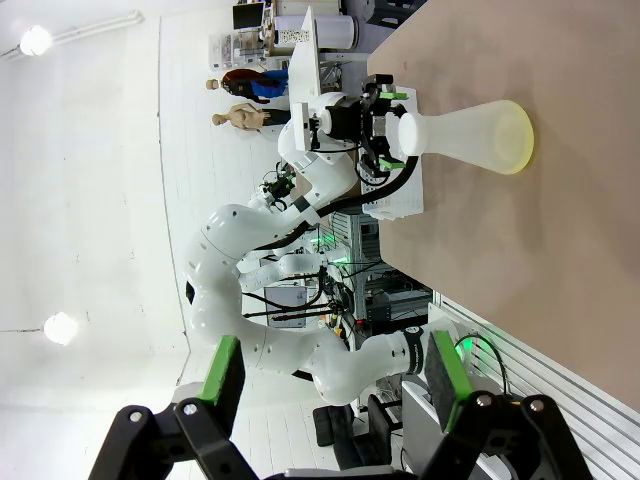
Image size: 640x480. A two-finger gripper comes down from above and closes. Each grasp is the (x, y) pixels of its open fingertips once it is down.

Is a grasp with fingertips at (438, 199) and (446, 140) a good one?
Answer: No

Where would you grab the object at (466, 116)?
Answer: [[433, 105], [434, 164]]

